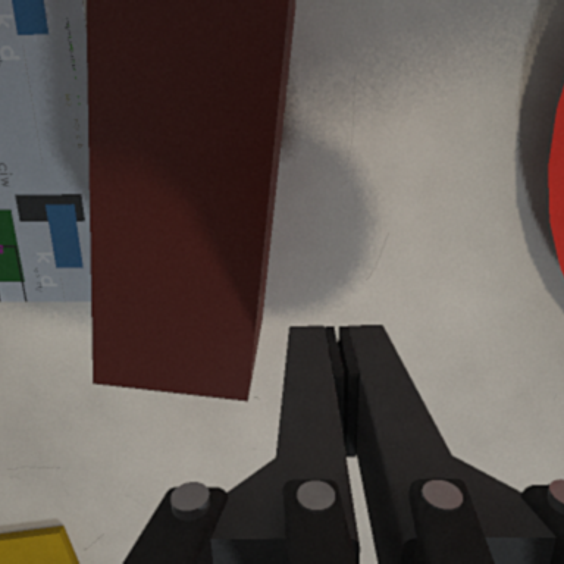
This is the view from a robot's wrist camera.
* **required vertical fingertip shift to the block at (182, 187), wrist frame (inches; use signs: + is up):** +1.6
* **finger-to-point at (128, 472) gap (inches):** 4.6
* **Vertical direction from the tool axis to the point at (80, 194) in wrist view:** up
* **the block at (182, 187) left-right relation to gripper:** left
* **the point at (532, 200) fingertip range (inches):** 3.4
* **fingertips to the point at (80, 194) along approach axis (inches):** 2.1
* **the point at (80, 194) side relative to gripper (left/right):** left
